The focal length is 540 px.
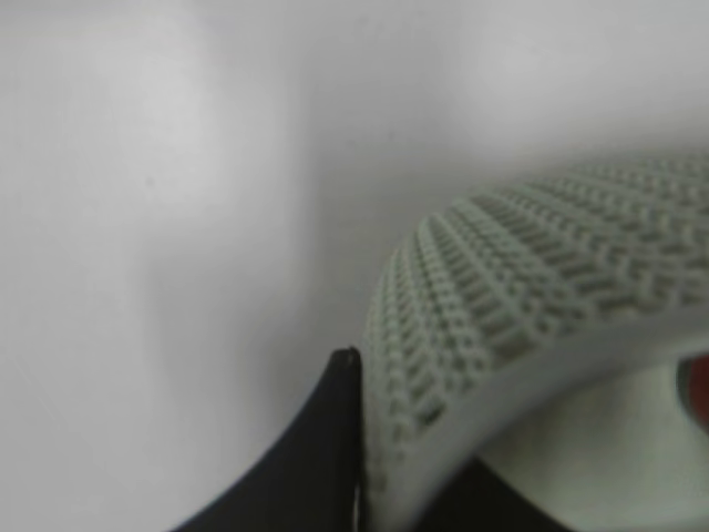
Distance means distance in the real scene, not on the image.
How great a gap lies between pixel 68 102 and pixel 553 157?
15.3 centimetres

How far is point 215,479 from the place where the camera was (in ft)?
0.690

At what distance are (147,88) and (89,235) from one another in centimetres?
5.1

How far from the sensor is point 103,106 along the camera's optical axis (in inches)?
6.43

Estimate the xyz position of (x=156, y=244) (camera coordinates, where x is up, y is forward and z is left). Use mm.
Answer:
(1, 178, 64)

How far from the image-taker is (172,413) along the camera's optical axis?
0.199 metres

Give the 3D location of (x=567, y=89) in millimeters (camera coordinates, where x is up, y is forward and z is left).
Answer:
(51, 177, -69)

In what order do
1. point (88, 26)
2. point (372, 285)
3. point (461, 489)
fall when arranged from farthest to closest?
1. point (372, 285)
2. point (88, 26)
3. point (461, 489)

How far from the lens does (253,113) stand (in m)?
0.169

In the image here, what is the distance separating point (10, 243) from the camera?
0.568 feet

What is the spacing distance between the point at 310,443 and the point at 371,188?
0.111m

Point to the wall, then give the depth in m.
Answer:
[244, 333], 0.192 m

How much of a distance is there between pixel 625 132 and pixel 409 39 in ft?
0.260

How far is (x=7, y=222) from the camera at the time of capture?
0.561 ft

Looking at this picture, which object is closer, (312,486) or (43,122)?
(312,486)

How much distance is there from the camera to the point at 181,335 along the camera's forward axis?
0.622 feet

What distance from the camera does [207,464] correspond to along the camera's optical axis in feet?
0.682

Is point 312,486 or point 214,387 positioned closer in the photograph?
point 312,486
